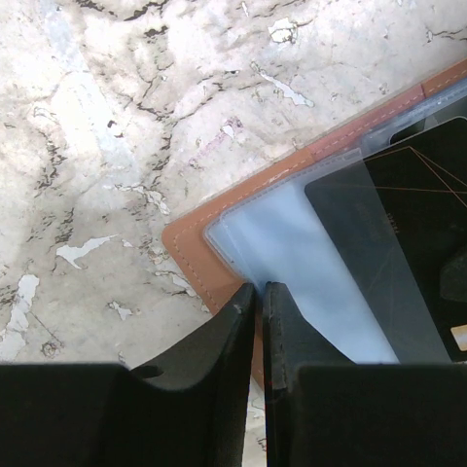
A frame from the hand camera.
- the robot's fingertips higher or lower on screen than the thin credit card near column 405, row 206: lower
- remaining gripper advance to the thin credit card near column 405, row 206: 15 mm
